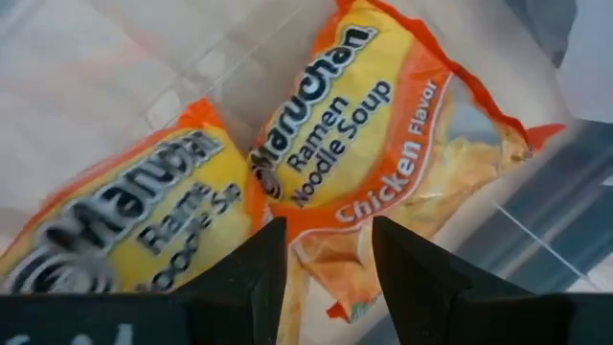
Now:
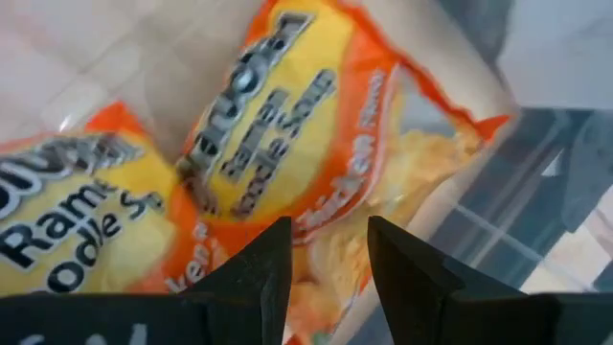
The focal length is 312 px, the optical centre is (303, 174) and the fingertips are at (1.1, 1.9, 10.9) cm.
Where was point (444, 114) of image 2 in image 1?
[492, 122]
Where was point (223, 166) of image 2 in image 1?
[290, 158]
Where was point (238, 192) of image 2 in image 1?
[300, 181]
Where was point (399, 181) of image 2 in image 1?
[442, 183]
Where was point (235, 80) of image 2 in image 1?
[304, 87]
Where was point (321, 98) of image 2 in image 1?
[377, 106]
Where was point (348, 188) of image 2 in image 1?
[394, 185]
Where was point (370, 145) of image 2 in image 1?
[417, 150]
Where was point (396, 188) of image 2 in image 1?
[437, 188]
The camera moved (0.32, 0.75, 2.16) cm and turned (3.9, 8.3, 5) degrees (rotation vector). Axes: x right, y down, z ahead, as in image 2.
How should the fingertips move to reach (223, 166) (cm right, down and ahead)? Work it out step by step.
In image 1: (290, 158)
Lens distortion: small
Corrected for the turn = (290, 158) rotated by (-3.9, -8.3, -5) degrees = (244, 182)
Disparity in x = 244 − 223 = 21 px
Pixels from centre = 244 − 303 = -59 px
Depth = (focal length × move right − pixels from centre × move ahead) ÷ disparity = (312 × 0.32 − (-59) × 2.16) ÷ 21 = (99.84 − (-127.44)) ÷ 21 = 227.28 ÷ 21 = 10.8 cm
Right of the camera = (x − centre x) × depth ÷ focal length = (223 − 303) × 10.8 ÷ 312 = -2.8 cm
Down from the camera = (y − centre y) × depth ÷ focal length = (166 − 174) × 10.8 ÷ 312 = -0.3 cm
From the fingertips = (right, down, depth) − fingertips = (-2.8, -0.3, 10.8) − (1.1, 1.9, 10.9) = (-3.9, -2.2, -0.1) cm
Would closing now pinch that exact spot? no
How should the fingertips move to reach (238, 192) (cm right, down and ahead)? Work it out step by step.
In image 1: (300, 181)
Lens distortion: small
Corrected for the turn = (300, 181) rotated by (-3.9, -8.3, -5) degrees = (256, 205)
Disparity in x = 256 − 238 = 18 px
Pixels from centre = 256 − 303 = -47 px
Depth = (focal length × move right − pixels from centre × move ahead) ÷ disparity = (312 × 0.32 − (-47) × 2.16) ÷ 18 = (99.84 − (-101.52)) ÷ 18 = 201.36 ÷ 18 = 11.2 cm
Right of the camera = (x − centre x) × depth ÷ focal length = (238 − 303) × 11.2 ÷ 312 = -2.3 cm
Down from the camera = (y − centre y) × depth ÷ focal length = (192 − 174) × 11.2 ÷ 312 = 0.6 cm
From the fingertips = (right, down, depth) − fingertips = (-2.3, 0.6, 11.2) − (1.1, 1.9, 10.9) = (-3.4, -1.3, 0.3) cm
Would closing now pinch that exact spot? maybe
